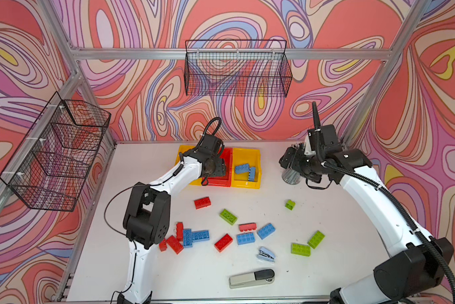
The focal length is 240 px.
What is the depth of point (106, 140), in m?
1.233
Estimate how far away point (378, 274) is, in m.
0.484
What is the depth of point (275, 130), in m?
1.231
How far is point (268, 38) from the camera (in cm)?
91.8
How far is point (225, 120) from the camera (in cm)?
120.1
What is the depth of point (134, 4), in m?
0.830
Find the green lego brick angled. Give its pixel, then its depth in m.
(317, 237), 0.901 m
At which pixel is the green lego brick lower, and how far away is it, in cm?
(303, 250), 86.7 cm
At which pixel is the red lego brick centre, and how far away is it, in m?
(220, 244), 0.878 m
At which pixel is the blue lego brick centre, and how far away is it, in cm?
(246, 238), 90.2 cm
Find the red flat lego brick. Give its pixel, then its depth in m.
(245, 226), 0.925 m
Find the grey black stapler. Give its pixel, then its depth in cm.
(266, 276), 78.0 cm
